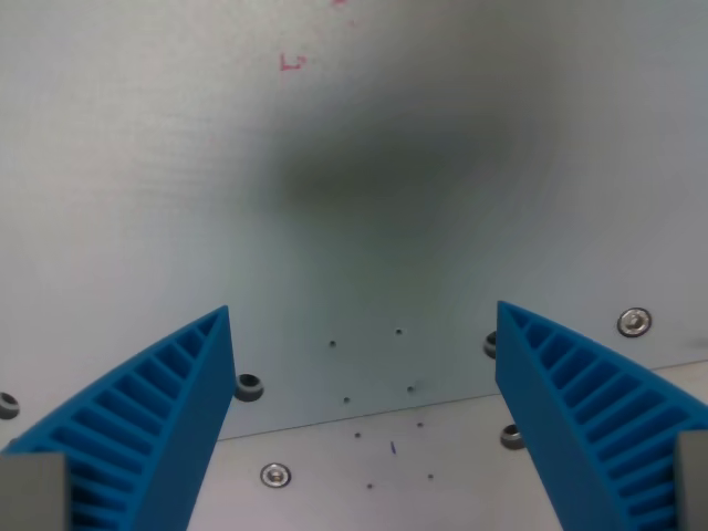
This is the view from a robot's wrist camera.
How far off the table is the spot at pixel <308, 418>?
0.0 inches
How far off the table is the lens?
12.6 inches
